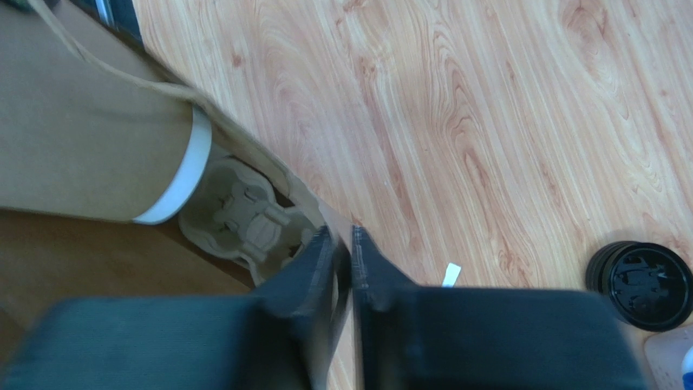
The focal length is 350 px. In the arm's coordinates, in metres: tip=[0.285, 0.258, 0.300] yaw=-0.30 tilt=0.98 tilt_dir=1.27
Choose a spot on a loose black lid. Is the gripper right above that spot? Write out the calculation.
Loose black lid: pixel (642, 285)
Going straight down, the gripper lands at: (346, 231)
Error right in the image ≈ 0.323 m
Error up in the image ≈ -0.062 m
Image right, in the arm's axes = (cos(yaw), sin(yaw)) = (cos(-0.30), sin(-0.30)) = (0.955, -0.296)
Image up, in the arm's axes = (-sin(yaw), cos(yaw)) = (0.296, 0.955)
Move = error right · image right + error up · image up = 0.323 · (0.955, -0.296) + (-0.062) · (0.296, 0.955) = (0.290, -0.155) m
New position = tip + move = (0.285, 0.258) + (0.290, -0.155) = (0.575, 0.103) m
Distance to move = √(0.290² + (-0.155)²) = 0.329 m
Lined up (within 0.02 m)? 0.329 ≥ 0.02, so no
